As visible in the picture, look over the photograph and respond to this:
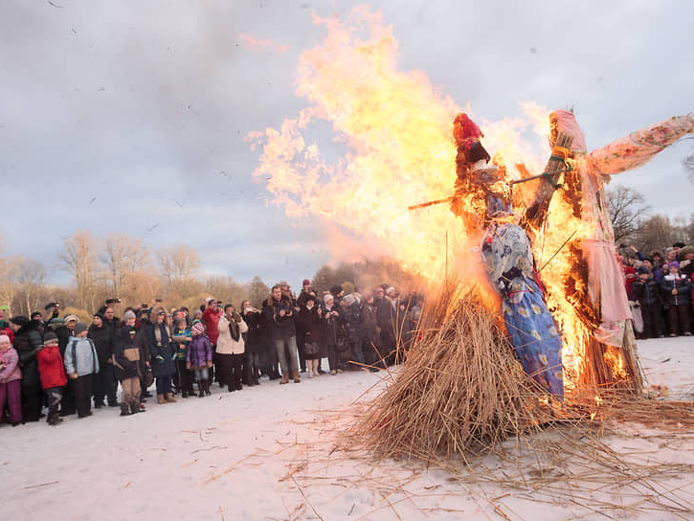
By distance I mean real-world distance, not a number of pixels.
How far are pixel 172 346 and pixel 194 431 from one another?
393cm

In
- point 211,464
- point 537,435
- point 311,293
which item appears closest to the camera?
point 537,435

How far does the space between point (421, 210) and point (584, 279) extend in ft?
5.25

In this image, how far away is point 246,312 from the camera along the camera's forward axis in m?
10.1

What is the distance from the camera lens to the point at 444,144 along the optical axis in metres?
4.09

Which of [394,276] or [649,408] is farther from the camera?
[394,276]

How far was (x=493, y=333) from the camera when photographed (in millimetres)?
3313

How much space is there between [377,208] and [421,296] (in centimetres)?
104

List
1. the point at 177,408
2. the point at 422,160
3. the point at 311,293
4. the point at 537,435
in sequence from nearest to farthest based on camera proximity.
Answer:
1. the point at 537,435
2. the point at 422,160
3. the point at 177,408
4. the point at 311,293

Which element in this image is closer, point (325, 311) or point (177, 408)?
point (177, 408)

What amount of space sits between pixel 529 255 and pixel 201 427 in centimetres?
413

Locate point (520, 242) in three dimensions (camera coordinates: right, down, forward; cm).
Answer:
(138, -14, 336)

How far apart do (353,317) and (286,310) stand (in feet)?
5.85

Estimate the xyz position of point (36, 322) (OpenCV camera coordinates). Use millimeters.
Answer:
(-5806, 1155, 8014)

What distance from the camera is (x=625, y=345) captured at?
3.59 meters

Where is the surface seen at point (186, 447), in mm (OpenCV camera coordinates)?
(-1573, 1832, 4178)

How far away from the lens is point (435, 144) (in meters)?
4.14

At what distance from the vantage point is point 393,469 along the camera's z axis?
2867 mm

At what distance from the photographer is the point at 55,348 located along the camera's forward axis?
727 cm

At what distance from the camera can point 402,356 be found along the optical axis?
3.70 meters

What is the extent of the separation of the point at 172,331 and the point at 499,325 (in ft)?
24.2

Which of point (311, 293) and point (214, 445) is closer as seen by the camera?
point (214, 445)

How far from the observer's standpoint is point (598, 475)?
242cm
